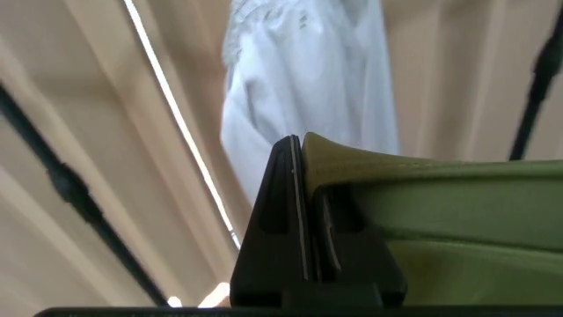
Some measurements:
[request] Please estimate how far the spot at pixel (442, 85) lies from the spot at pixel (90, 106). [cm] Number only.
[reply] 86
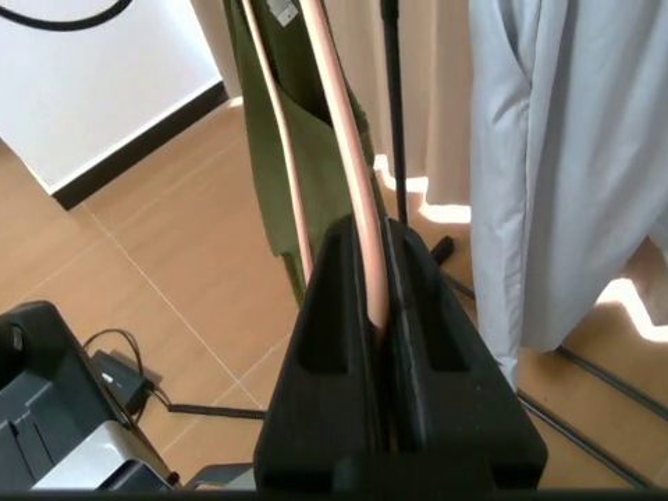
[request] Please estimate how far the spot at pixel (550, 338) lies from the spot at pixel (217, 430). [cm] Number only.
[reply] 84
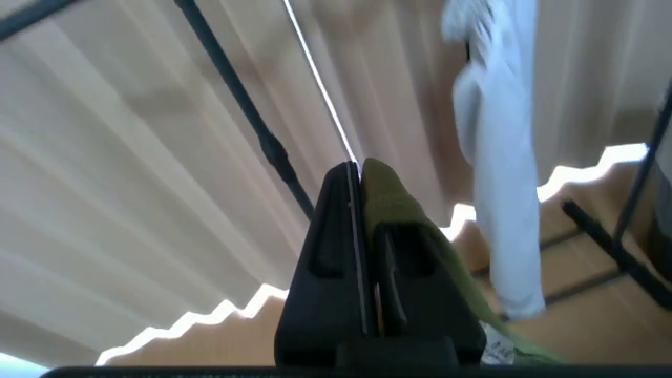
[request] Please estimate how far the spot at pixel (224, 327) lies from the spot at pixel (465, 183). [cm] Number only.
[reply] 113
